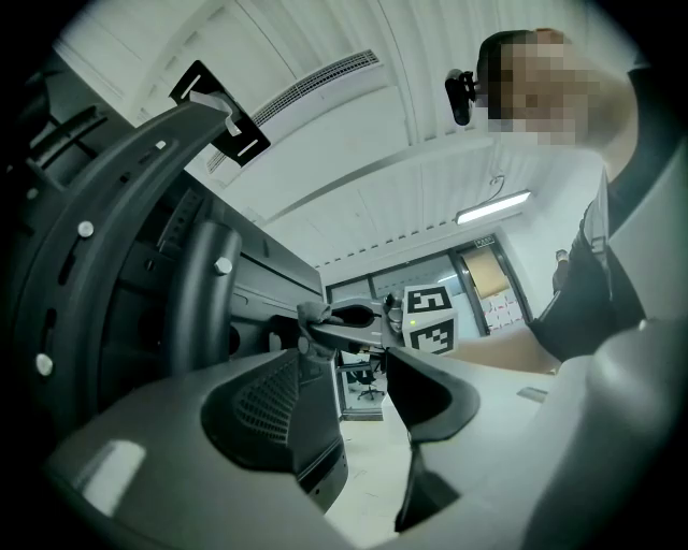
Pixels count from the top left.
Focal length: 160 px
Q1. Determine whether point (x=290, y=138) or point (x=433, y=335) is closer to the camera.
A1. point (x=433, y=335)

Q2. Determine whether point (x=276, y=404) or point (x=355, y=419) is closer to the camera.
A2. point (x=276, y=404)

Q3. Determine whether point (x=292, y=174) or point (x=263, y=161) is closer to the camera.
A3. point (x=263, y=161)

